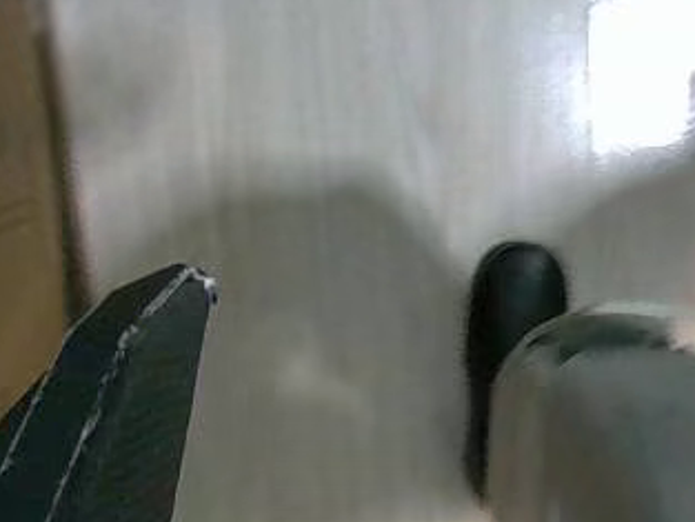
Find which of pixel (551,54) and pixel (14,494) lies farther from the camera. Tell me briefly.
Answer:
For pixel (551,54) versus pixel (14,494), the deeper object is pixel (551,54).
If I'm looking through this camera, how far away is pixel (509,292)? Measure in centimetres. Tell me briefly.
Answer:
Pixel (509,292) sits 61.8 centimeters from the camera.
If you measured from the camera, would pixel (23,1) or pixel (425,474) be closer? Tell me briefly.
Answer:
Between pixel (23,1) and pixel (425,474), the one more in the foreground is pixel (23,1).
